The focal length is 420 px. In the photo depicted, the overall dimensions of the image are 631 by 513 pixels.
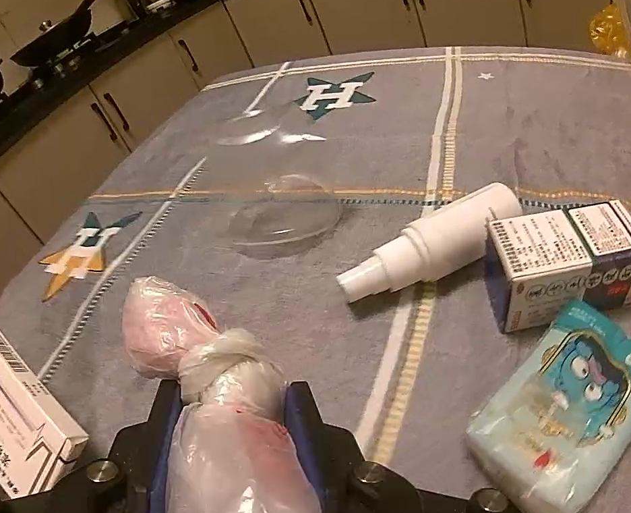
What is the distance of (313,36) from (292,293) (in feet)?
4.82

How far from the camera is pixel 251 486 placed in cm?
7.4

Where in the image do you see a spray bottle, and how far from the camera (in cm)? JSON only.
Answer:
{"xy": [433, 231], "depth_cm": 18.5}

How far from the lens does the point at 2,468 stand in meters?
0.13

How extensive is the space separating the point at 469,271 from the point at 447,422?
79mm

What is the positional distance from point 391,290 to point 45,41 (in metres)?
1.37

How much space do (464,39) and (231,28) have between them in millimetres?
893

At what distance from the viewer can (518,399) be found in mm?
127

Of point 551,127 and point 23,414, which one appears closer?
point 23,414

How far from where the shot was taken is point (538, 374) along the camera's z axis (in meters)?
0.13

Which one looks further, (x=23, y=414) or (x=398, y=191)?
(x=398, y=191)

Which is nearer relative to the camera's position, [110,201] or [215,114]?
[110,201]

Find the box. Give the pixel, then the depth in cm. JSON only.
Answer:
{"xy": [15, 413], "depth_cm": 13.9}

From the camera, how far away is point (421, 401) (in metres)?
0.16

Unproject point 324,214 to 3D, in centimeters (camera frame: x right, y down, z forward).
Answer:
(0.6, -2.6, 25.8)

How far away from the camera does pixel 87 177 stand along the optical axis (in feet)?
3.22

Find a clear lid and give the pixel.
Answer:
(285, 217)

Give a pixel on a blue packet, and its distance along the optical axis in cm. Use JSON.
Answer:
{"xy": [568, 406], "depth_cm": 11.8}

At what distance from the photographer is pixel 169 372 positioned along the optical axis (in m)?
0.11

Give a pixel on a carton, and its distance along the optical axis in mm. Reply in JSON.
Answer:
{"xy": [568, 258], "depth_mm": 146}

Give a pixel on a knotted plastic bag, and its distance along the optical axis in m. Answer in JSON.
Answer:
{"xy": [231, 426], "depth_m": 0.088}

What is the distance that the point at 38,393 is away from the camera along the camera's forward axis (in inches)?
5.75

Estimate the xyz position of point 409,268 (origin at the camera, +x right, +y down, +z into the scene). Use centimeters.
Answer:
(4.3, 0.5, 18.5)
